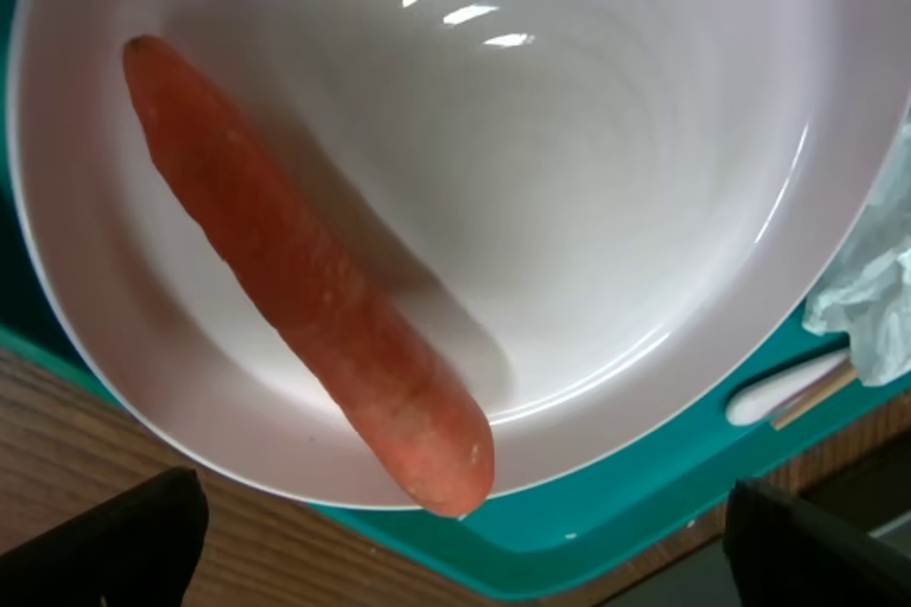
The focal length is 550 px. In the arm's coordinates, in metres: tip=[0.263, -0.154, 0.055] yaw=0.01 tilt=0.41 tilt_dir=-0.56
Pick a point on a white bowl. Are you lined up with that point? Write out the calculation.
White bowl: pixel (584, 166)
Where the gripper would land: (409, 367)
Offset right in the image ≈ 0.052 m
Offset up in the image ≈ 0.029 m
Image right, in the arm's axes = (cos(yaw), sin(yaw)) = (cos(0.01), sin(0.01)) = (1.000, 0.010)
Image up, in the arm's axes = (-sin(yaw), cos(yaw)) = (-0.010, 1.000)
Move = offset right · image right + offset up · image up = 0.052 · (1.000, 0.010) + 0.029 · (-0.010, 1.000) = (0.052, 0.030) m
Goal = tip + move = (0.263, -0.154) + (0.052, 0.030) = (0.315, -0.124) m
Distance to move = √(0.052² + 0.030²) = 0.060 m
Lined up (within 0.02 m)? 0.060 ≥ 0.02, so no
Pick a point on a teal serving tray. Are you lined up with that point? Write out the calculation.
Teal serving tray: pixel (554, 533)
Where the gripper would land: (409, 367)
Offset right in the image ≈ 0.067 m
Offset up in the image ≈ -0.158 m
Image right, in the arm's axes = (cos(yaw), sin(yaw)) = (cos(0.01), sin(0.01)) = (1.000, 0.010)
Image up, in the arm's axes = (-sin(yaw), cos(yaw)) = (-0.010, 1.000)
Move = offset right · image right + offset up · image up = 0.067 · (1.000, 0.010) + (-0.158) · (-0.010, 1.000) = (0.069, -0.157) m
Goal = tip + move = (0.263, -0.154) + (0.069, -0.157) = (0.332, -0.311) m
Distance to move = √(0.069² + (-0.157)²) = 0.171 m
Lined up (within 0.02 m)? 0.171 ≥ 0.02, so no
